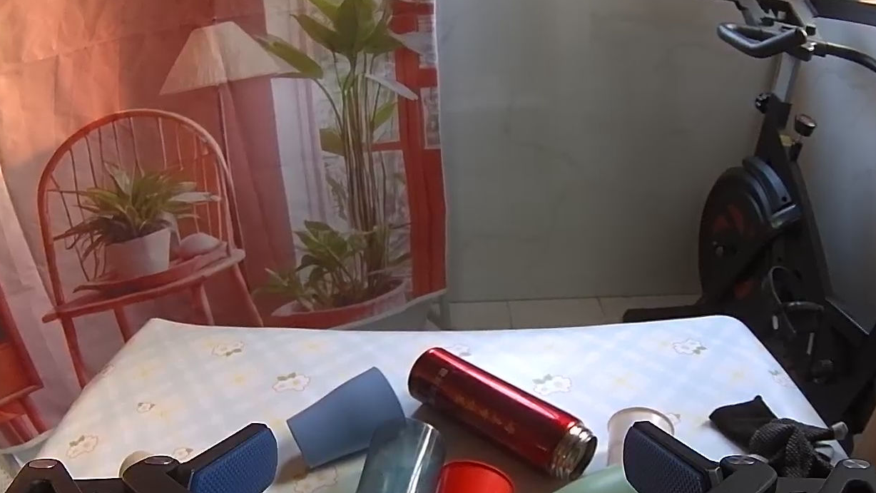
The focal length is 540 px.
Operator: Splitting the image with a vertical line between the red metal flask at (501, 410) and the blue cup at (345, 419), is the blue cup at (345, 419) in the left or right part?
Robot: left
Operator: If a plate must go to the left of both the exercise bike at (804, 231) and the red metal flask at (501, 410) in the image, which one must it go beside, the red metal flask at (501, 410) or the exercise bike at (804, 231)?
Robot: the red metal flask
Operator: Which should a helper touch first if told to work through the objects from right to left in this photo, the blue cup at (345, 419) or the exercise bike at (804, 231)?
Robot: the exercise bike
